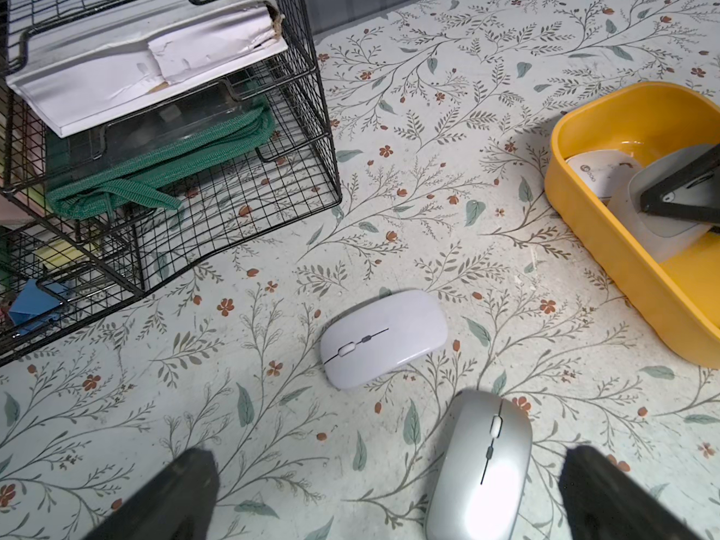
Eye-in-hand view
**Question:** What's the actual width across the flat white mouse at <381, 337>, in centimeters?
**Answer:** 5.8 centimeters

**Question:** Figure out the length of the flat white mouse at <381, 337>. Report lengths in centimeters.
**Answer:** 11.1 centimeters

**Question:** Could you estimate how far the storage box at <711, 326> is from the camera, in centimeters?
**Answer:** 24.7 centimeters

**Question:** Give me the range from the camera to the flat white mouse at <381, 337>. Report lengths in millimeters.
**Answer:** 302 millimeters

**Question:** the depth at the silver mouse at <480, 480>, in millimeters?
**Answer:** 254 millimeters

